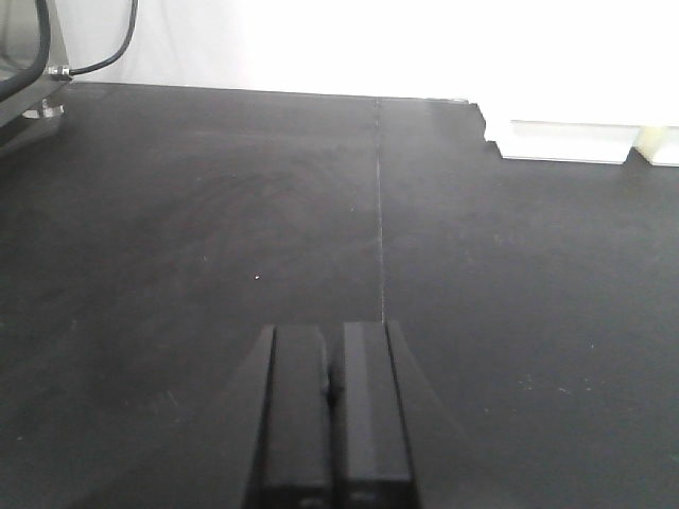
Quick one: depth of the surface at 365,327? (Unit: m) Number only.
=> 0.109
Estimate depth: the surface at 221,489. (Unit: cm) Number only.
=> 6.5
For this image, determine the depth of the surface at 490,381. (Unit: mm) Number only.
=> 309
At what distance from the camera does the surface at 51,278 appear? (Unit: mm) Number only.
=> 381
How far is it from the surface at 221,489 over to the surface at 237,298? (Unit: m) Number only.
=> 0.306
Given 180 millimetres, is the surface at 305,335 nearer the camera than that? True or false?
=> True.
